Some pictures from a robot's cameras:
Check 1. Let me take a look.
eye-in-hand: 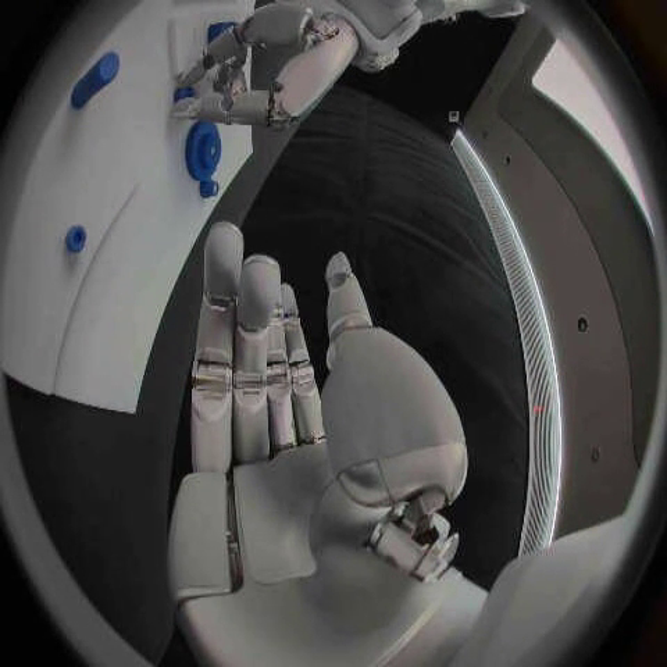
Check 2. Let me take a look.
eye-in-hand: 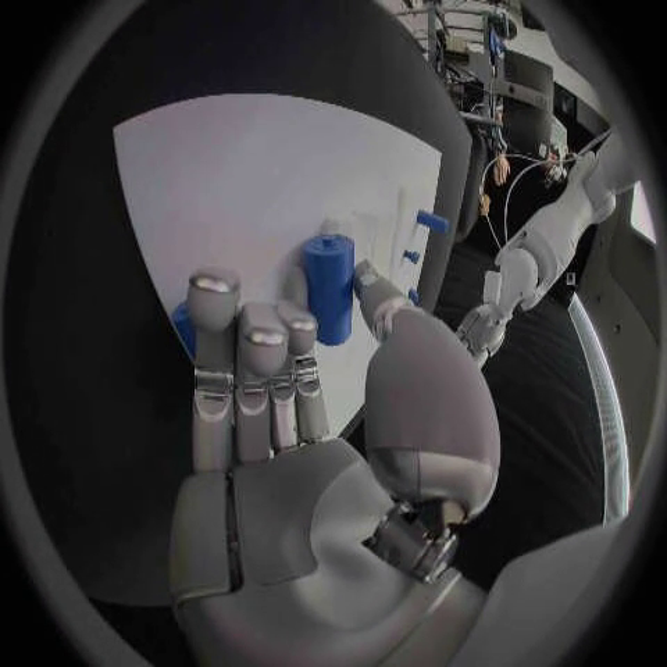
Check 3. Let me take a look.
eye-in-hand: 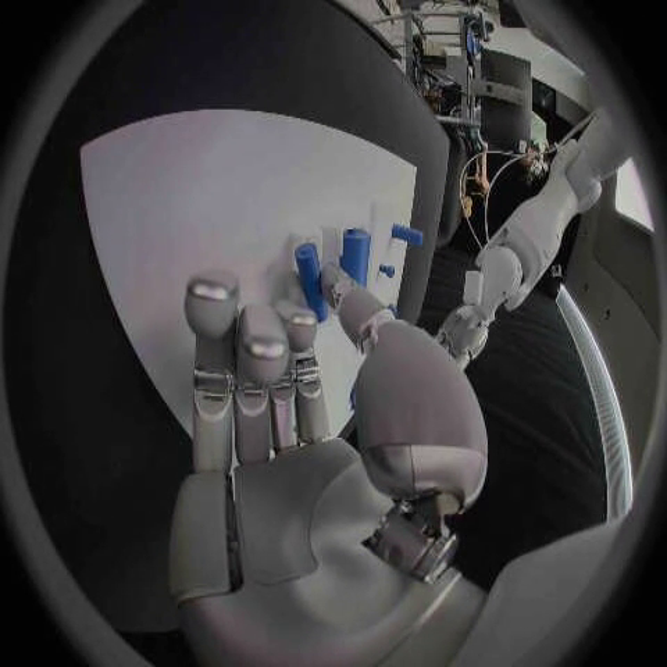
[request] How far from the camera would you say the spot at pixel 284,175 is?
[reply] Looks like 4.0 inches.
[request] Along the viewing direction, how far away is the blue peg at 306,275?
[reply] Somewhere near 4.9 inches.
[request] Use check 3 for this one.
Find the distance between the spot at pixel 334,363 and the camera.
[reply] Somewhere near 9.3 inches.
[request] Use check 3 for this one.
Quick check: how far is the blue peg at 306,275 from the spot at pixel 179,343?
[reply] approx 3.4 inches
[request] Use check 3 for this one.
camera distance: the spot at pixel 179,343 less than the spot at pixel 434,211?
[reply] Yes
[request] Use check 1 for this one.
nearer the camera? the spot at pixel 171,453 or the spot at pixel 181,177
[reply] Looks like the spot at pixel 181,177.
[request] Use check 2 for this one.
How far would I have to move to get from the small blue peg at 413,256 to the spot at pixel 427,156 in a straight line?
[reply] Roughly 4.9 inches.
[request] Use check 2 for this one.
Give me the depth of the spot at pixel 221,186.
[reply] It's roughly 2.8 inches from the lens.
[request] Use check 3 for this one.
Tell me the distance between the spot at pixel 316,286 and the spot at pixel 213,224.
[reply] ~2.9 inches
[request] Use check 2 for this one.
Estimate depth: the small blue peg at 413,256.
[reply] Estimated at 8.7 inches.
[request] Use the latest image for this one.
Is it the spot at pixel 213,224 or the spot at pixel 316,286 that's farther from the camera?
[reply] The spot at pixel 316,286 is further.
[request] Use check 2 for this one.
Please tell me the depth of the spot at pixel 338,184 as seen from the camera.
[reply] Depth: 4.6 inches.
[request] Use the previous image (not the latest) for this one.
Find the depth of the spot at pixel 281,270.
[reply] I'd say 4.5 inches.
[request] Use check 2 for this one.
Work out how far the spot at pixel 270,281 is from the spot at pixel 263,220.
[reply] About 1.2 inches.
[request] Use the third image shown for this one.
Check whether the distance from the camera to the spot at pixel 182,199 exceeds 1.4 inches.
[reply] Yes
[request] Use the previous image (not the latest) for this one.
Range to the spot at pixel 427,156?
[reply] 7.6 inches.
